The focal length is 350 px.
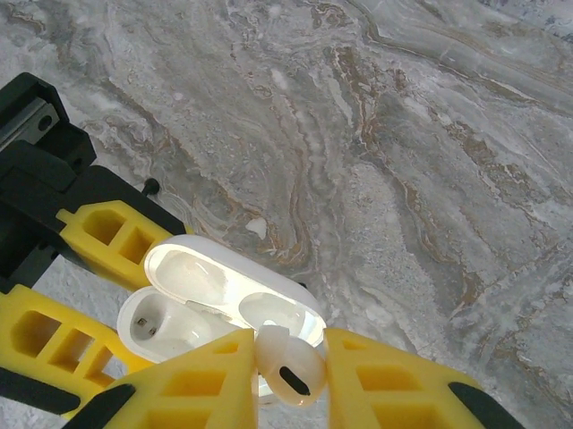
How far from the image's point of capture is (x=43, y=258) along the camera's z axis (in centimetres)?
13.3

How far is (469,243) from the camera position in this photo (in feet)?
1.067

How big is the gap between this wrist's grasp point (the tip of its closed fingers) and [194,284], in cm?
3.6

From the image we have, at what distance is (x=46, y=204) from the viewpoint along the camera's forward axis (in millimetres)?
108

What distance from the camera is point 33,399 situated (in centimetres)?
10.1

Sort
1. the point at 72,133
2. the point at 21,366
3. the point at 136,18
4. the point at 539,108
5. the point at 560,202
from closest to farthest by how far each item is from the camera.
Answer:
1. the point at 21,366
2. the point at 72,133
3. the point at 560,202
4. the point at 539,108
5. the point at 136,18

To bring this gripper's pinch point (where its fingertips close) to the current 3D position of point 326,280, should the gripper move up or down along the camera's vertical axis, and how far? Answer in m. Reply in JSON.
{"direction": "down", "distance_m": 0.023}

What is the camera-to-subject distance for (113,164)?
351mm

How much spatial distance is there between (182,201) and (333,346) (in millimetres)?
284

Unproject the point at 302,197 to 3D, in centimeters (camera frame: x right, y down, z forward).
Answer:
(1.3, -1.7, 34.1)

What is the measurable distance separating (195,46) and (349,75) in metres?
0.184

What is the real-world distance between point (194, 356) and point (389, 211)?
11.33 inches

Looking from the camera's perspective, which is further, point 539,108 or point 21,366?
point 539,108

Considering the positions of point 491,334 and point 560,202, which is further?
point 560,202

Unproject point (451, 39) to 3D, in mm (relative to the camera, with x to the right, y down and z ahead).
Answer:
(197, -211, 419)

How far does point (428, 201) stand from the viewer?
34.1cm

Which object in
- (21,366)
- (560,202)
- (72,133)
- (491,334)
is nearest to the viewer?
(21,366)

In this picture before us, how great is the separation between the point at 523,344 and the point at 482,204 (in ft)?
0.425

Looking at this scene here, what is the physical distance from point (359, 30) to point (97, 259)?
419 millimetres

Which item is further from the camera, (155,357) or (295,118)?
(295,118)

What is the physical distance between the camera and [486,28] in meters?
0.427

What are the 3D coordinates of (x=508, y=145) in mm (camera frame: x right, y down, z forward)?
(232, -73, 365)

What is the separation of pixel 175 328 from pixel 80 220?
1.79 inches

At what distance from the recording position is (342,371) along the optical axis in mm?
68

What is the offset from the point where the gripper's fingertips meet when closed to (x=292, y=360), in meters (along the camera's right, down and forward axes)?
(0.000, -0.001, -0.010)

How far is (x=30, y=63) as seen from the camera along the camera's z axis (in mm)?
398

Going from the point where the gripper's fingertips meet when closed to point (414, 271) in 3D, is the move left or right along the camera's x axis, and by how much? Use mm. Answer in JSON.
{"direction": "right", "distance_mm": 113}
